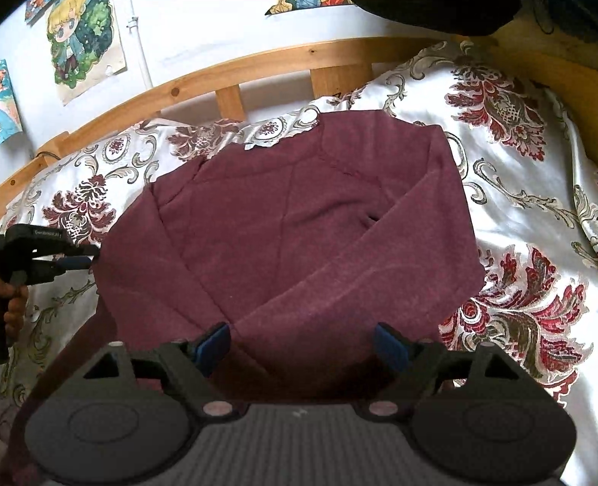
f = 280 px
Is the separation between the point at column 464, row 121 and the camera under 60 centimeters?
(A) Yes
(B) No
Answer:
A
